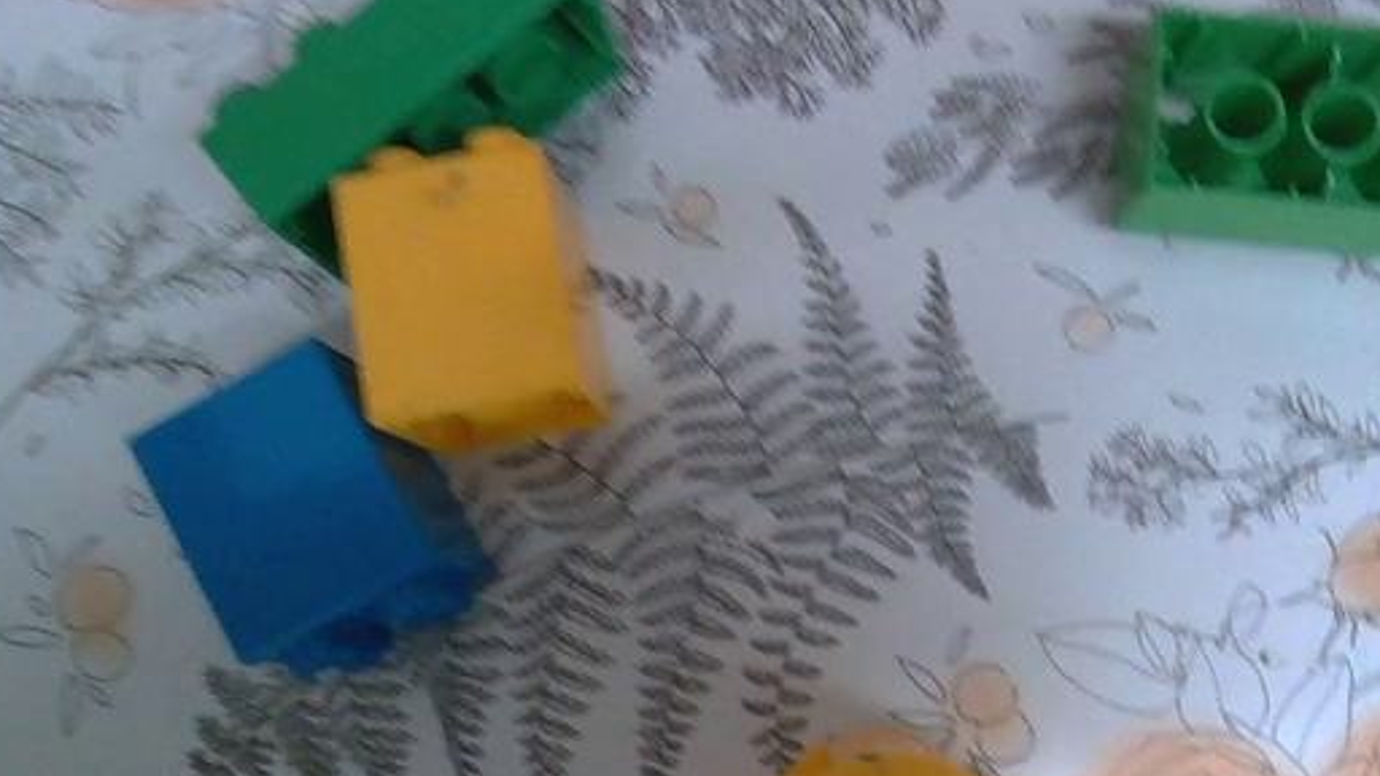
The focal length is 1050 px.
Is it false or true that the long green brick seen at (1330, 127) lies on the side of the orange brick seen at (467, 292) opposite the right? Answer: false
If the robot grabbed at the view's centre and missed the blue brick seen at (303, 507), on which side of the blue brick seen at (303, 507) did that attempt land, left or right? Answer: right
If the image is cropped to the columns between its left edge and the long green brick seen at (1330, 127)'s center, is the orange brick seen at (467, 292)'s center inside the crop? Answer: yes
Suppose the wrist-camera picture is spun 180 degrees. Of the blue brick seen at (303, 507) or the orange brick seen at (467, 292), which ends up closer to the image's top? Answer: the blue brick
